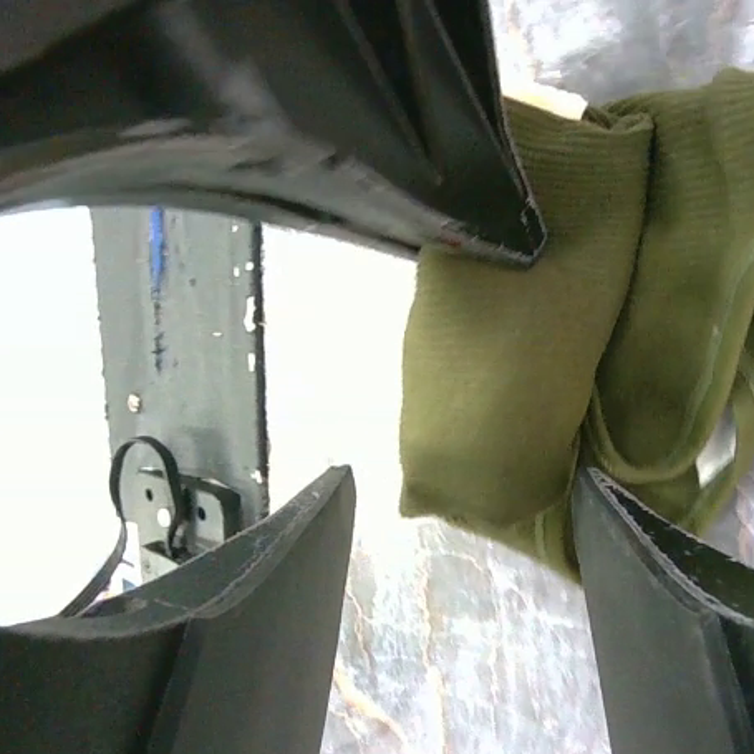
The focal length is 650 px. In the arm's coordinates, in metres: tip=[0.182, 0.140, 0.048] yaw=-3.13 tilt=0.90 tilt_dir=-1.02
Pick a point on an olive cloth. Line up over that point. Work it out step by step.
Olive cloth: at (657, 343)
Where the gripper would land: (462, 489)
Gap right in the image ≈ 0.035 m
Gap up in the image ≈ 0.033 m
Image right, in the arm's axes = (cos(yaw), sin(yaw)) = (cos(-3.13), sin(-3.13)) = (-1.000, -0.012)
Image up, in the arm's axes = (-sin(yaw), cos(yaw)) = (0.012, -1.000)
Move = gap right × image right + gap up × image up = 0.035 × (-1.000, -0.012) + 0.033 × (0.012, -1.000) = (-0.035, -0.033) m
Goal = tip + move = (0.182, 0.140) + (-0.035, -0.033) = (0.147, 0.107) m
Distance to move = √((-0.035)² + (-0.033)²) = 0.048 m
Lined up before the move (within 0.02 m)? 0.048 ≥ 0.02, so no
